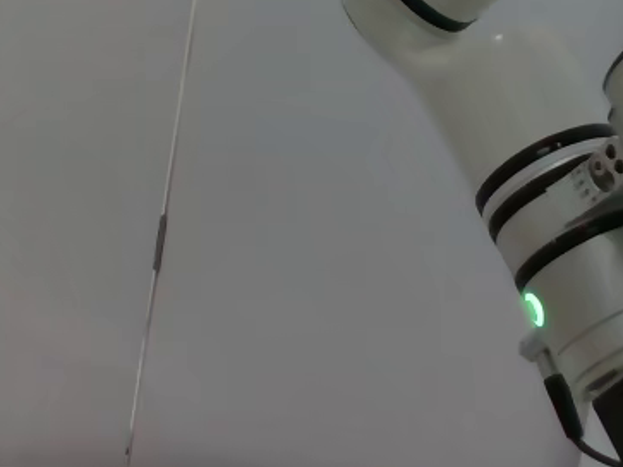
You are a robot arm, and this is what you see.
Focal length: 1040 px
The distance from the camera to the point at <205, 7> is 0.717m.
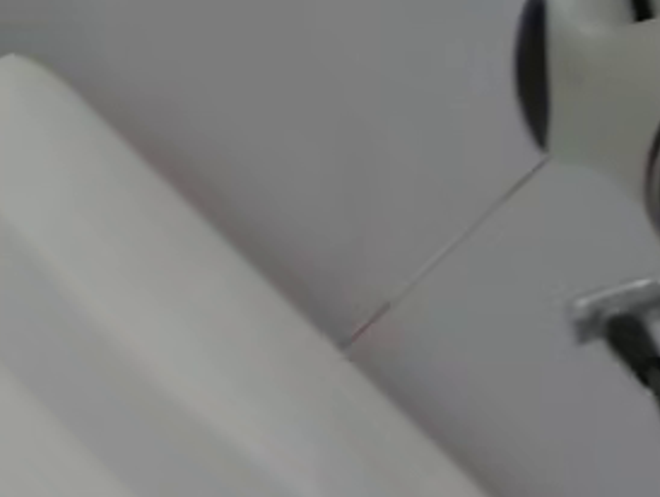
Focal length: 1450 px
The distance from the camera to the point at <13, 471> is 0.469m.
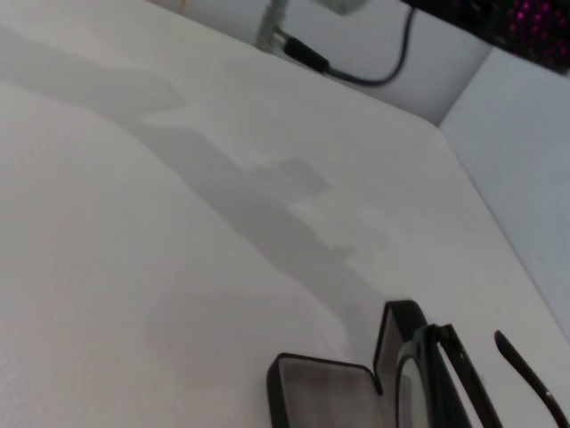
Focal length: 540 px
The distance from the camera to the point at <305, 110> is 0.633m.
